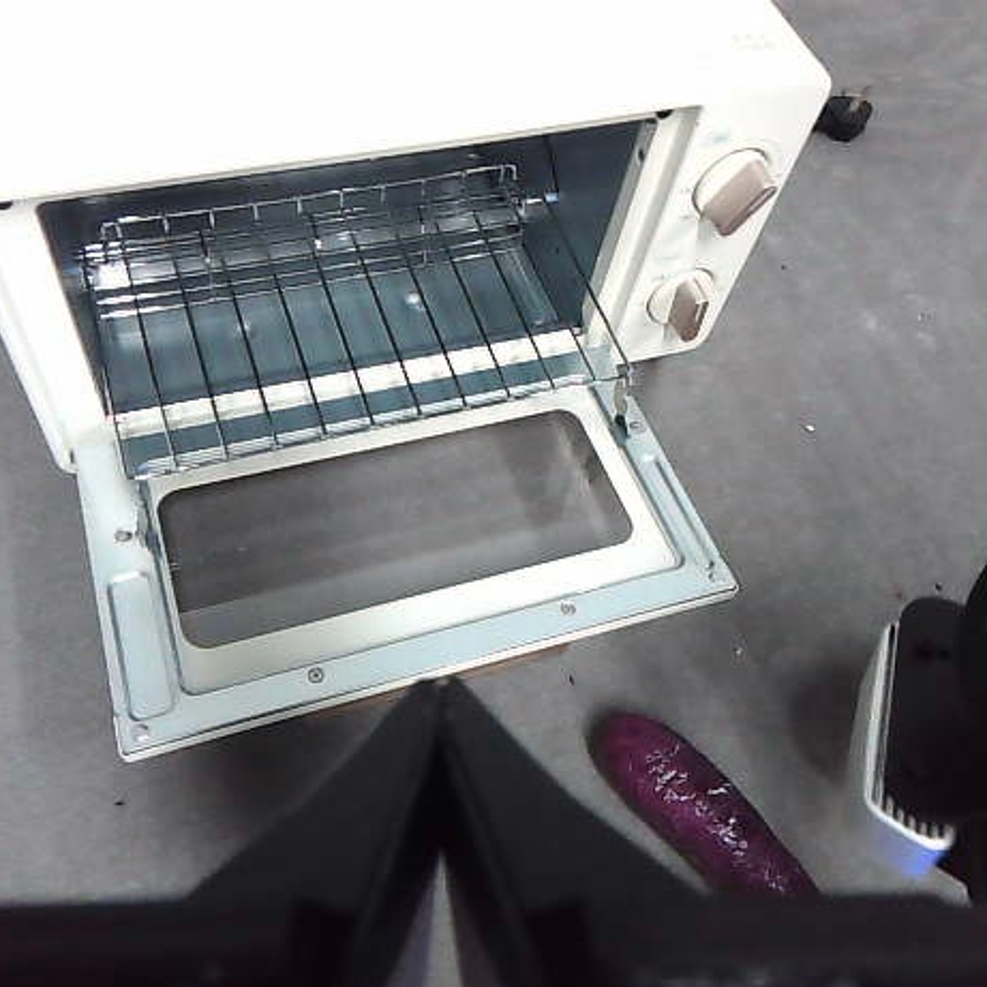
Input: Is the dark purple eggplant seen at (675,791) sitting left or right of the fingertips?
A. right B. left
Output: A.
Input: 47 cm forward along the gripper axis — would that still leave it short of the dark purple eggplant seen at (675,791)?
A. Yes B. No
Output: B.
